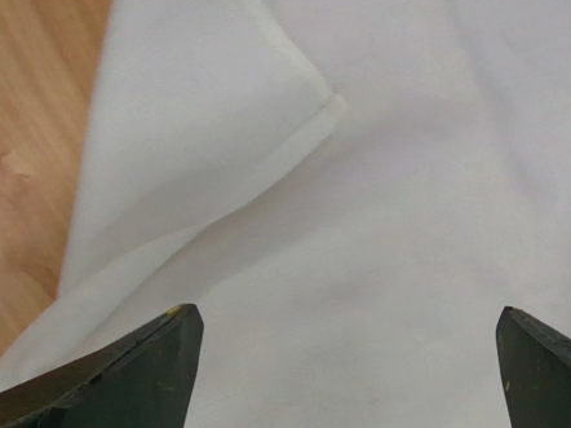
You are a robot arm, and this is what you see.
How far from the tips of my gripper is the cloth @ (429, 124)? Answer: 0.148 metres.
